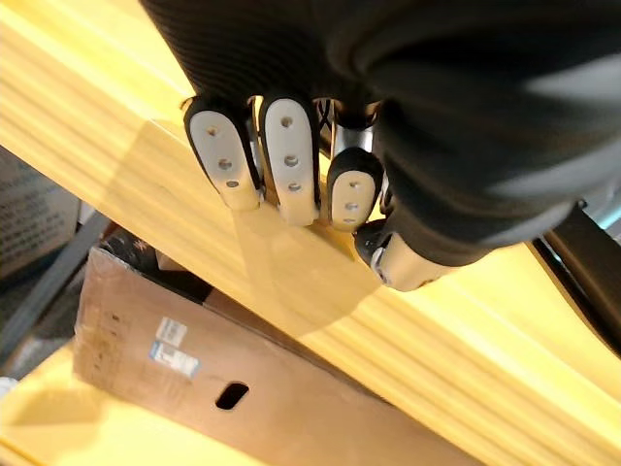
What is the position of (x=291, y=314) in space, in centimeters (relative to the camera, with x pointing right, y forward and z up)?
(-1.5, 15.2, -3.7)

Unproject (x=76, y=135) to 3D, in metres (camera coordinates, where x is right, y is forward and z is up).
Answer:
(-0.111, 0.132, 0.048)

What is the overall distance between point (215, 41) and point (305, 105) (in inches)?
1.07

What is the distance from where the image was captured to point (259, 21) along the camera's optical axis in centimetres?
5.8

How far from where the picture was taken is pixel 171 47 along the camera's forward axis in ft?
0.221

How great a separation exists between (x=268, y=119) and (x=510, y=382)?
15.6 cm

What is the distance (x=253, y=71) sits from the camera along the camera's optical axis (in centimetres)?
7.6

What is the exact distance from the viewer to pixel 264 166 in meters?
0.118

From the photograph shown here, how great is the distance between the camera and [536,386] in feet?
0.457

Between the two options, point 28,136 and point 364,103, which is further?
point 28,136

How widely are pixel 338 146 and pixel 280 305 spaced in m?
0.085

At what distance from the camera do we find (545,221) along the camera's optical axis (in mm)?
63

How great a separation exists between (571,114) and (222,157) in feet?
0.292

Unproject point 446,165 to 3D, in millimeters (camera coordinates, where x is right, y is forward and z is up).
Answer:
(25, 57, 15)

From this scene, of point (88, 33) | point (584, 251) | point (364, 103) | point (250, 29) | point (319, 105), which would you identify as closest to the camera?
point (250, 29)

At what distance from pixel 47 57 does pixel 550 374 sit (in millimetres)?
267

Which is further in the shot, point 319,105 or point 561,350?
point 561,350

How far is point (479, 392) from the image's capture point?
14.5 cm

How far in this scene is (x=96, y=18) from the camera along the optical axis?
0.148 meters

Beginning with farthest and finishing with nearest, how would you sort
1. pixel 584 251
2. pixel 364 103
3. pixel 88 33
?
pixel 584 251 > pixel 88 33 > pixel 364 103

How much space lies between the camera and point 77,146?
13.4 centimetres

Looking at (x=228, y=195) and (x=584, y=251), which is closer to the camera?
(x=228, y=195)

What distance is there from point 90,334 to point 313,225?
33.5 cm
